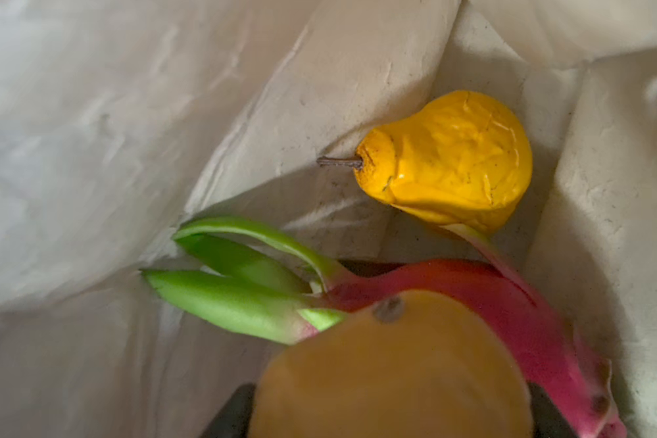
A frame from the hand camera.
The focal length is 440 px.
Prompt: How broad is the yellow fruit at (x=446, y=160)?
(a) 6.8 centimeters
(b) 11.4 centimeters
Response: a

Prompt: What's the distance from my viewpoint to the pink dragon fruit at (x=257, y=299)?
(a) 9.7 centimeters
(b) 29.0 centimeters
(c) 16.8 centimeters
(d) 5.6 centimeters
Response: c

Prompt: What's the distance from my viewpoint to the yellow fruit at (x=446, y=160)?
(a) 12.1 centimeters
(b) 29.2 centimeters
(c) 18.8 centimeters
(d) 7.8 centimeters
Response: c

